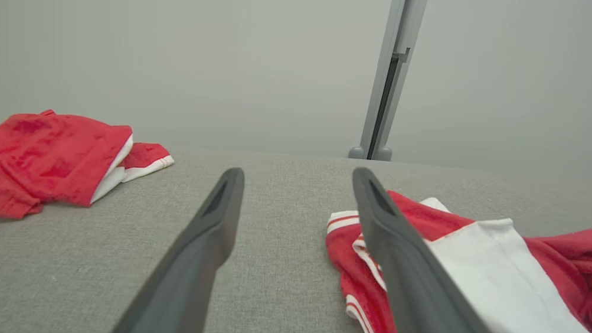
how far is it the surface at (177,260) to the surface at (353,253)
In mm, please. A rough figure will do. Around 179 mm, point to point.
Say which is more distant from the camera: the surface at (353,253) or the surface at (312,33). The surface at (312,33) lies farther out.
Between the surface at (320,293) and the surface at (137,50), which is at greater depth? The surface at (137,50) sits farther back.
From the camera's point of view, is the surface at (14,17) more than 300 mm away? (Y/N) Y.
